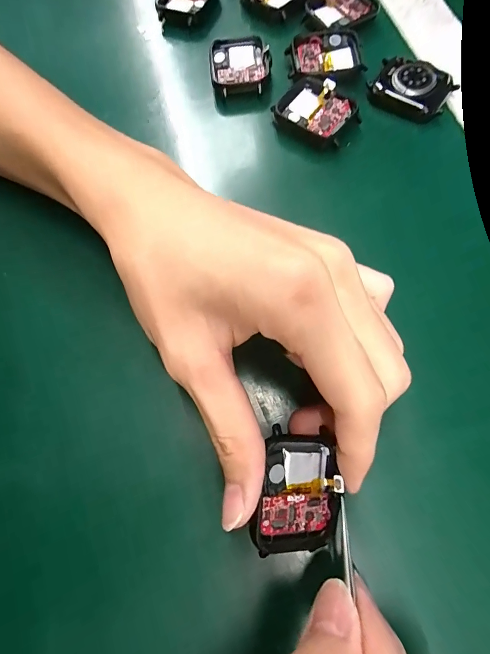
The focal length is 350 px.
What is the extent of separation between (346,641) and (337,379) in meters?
0.081

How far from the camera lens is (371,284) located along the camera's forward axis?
15.7cm

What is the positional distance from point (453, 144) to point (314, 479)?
0.721ft

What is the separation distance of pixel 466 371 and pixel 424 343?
34 millimetres

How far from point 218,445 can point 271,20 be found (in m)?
0.276

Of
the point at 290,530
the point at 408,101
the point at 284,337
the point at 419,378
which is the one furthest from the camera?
the point at 419,378

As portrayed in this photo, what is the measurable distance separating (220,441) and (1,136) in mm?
176

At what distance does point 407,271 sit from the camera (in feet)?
0.869

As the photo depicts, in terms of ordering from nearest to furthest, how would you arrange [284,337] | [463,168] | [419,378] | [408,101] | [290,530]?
[284,337], [290,530], [408,101], [463,168], [419,378]

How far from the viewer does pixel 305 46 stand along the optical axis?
0.748 ft

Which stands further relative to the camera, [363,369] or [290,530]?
[290,530]

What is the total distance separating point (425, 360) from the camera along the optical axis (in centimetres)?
26.2

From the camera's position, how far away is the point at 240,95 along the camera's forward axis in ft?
0.733

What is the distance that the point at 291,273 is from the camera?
10.5 cm

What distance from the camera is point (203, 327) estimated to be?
0.126 meters

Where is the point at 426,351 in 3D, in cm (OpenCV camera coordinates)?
(13.6, 1.9, 26.2)

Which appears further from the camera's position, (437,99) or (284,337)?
(437,99)

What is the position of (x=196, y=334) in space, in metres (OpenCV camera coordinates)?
(-0.018, 0.003, 0.127)

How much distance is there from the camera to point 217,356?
129 mm

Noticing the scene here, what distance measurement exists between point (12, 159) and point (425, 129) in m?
0.235

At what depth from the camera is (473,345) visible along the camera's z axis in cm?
25.6

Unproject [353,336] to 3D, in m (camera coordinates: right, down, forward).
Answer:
(0.035, 0.003, 0.112)

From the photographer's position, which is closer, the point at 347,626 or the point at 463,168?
the point at 347,626
